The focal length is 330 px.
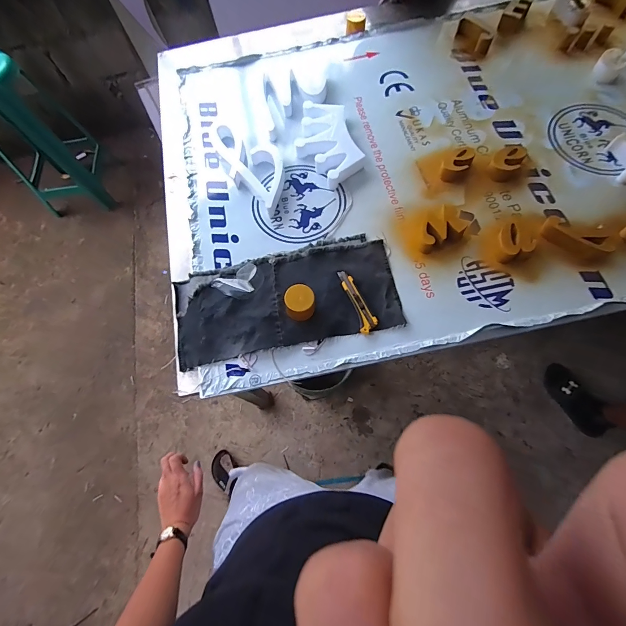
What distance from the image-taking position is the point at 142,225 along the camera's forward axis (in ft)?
5.919

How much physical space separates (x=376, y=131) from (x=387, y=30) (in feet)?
1.522

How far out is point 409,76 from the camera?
3.316 feet

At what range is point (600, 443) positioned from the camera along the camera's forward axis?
1263 millimetres

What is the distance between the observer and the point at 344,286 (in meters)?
0.755

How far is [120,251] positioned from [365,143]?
1675 mm

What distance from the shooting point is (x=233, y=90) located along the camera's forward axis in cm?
101.5

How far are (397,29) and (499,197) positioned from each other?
0.735 meters

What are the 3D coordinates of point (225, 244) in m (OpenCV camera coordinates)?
(-0.222, -0.176, 0.833)

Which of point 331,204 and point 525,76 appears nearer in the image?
point 331,204

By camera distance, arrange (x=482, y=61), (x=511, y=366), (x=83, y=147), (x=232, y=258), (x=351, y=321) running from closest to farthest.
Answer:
(x=351, y=321), (x=232, y=258), (x=482, y=61), (x=511, y=366), (x=83, y=147)

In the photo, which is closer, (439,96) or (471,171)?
(471,171)

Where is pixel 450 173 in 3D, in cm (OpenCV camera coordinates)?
(35.2, -35.9, 85.8)

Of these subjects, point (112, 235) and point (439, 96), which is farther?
point (112, 235)

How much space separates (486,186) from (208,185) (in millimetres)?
728

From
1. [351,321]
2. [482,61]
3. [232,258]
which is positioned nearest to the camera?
[351,321]

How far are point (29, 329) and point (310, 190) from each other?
5.511ft

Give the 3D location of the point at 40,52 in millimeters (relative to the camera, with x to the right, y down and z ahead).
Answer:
(-1311, -1255, 1510)

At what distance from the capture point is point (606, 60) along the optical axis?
96.4 cm

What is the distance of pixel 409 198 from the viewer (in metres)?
0.858

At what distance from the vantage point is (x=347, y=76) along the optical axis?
3.326ft

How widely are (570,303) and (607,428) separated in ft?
2.604

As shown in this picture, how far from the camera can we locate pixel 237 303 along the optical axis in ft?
2.485
